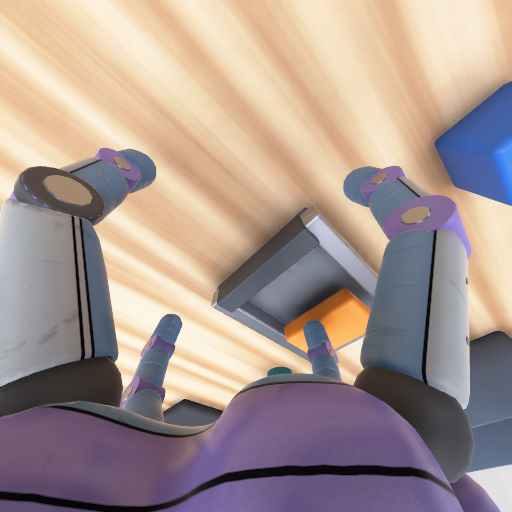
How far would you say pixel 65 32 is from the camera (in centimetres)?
12.8

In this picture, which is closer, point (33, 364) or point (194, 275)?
point (33, 364)

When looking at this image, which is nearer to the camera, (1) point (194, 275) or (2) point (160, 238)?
(2) point (160, 238)

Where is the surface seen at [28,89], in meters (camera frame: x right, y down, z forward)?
(-0.157, -0.115, 0.142)

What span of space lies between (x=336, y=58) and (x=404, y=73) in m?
0.050

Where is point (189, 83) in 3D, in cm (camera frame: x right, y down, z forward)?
(-4.6, -12.0, 14.3)

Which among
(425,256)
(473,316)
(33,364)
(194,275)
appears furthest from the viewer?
(473,316)

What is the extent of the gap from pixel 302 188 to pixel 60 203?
0.166 metres

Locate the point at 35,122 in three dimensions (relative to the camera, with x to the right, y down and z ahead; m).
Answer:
(-0.163, -0.099, 0.153)

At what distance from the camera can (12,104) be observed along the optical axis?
14.6 cm

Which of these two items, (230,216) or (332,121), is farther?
(230,216)

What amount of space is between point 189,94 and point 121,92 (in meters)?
0.047

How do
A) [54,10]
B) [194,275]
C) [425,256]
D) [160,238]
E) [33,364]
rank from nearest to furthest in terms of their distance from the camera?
[33,364] < [425,256] < [54,10] < [160,238] < [194,275]

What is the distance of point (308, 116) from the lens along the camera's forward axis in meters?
0.156

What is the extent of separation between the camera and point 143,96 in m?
0.146

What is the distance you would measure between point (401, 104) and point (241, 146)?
123 mm

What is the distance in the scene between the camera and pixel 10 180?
0.174m

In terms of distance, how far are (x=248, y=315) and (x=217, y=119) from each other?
0.192m

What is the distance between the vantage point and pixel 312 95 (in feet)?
0.488

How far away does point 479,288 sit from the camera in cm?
26.5

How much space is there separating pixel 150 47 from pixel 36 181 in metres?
0.132

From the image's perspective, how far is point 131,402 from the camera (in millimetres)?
127

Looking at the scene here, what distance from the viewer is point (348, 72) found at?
0.142m
